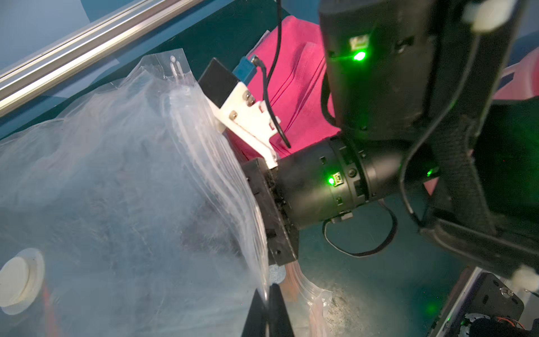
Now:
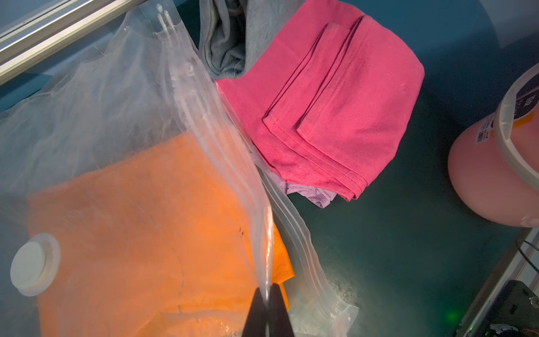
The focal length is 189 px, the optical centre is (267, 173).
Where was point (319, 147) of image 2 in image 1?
hidden
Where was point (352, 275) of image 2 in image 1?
[336, 271]
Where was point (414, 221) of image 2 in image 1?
[393, 220]
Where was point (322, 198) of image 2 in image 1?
hidden
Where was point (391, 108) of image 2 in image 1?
hidden
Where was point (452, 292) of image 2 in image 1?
[432, 285]
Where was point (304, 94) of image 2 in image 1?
[288, 107]
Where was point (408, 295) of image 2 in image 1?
[389, 288]
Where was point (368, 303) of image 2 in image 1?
[352, 296]
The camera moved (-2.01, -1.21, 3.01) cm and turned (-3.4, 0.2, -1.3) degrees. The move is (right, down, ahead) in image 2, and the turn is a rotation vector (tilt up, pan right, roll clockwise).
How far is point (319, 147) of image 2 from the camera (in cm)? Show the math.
Same point in image 1: hidden, so can't triangulate
Estimated depth ~ 27.8 cm
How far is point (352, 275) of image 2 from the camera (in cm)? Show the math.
Same point in image 1: (336, 271)
Lens distortion: small, but non-square pixels can throw off triangulation
Estimated depth ~ 28.8 cm
